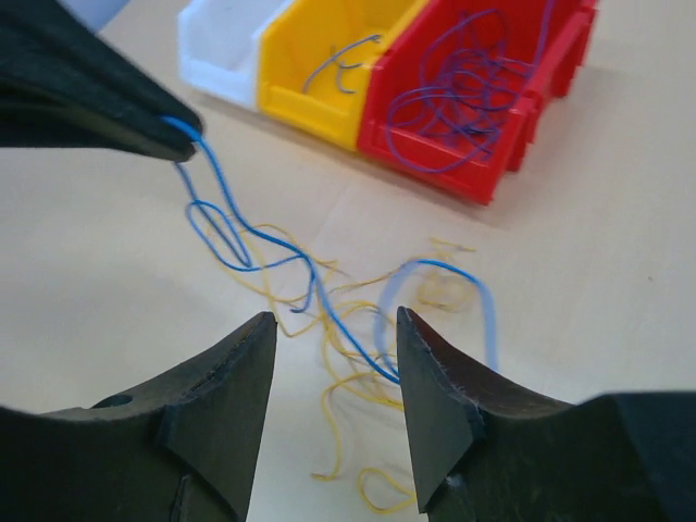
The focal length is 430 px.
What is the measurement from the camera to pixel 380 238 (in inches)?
13.57

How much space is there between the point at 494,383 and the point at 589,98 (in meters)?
0.36

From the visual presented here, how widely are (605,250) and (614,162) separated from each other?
7.9 centimetres

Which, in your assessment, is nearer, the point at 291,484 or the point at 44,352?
the point at 291,484

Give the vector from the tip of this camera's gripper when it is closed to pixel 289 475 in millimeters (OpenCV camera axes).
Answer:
(-34, 119, 129)

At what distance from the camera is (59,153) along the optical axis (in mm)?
502

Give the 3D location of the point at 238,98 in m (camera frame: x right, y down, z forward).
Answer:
(-0.109, -0.163, 0.420)

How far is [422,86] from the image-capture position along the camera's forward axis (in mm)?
360

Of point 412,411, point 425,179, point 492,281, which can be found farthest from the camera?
point 425,179

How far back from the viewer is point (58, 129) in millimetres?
135

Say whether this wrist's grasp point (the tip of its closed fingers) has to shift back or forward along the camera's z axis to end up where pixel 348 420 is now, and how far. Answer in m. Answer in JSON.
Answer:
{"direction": "forward", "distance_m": 0.137}

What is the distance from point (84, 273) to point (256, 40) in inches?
10.56

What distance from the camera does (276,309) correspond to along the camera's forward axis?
33.8 cm

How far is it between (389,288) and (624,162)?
20.4 centimetres

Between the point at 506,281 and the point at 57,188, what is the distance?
0.48 meters

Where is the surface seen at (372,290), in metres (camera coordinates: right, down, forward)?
(0.017, 0.020, 0.325)

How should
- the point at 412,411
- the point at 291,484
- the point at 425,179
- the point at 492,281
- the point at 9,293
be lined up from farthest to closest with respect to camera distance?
the point at 9,293 > the point at 425,179 > the point at 492,281 > the point at 291,484 > the point at 412,411

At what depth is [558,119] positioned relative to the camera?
0.36 metres

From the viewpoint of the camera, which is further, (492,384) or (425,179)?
(425,179)

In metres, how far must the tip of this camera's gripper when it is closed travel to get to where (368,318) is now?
0.17

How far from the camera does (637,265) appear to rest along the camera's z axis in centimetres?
28.7

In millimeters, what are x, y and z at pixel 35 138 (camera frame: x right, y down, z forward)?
(-100, -40, 135)

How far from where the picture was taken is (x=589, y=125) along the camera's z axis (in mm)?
347

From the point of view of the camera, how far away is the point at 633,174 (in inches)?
12.52

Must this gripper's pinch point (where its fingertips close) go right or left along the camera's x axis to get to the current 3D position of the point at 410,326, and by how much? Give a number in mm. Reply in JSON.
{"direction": "right", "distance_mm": 22}

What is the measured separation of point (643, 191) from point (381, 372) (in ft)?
0.76

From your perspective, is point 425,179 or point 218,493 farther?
point 425,179
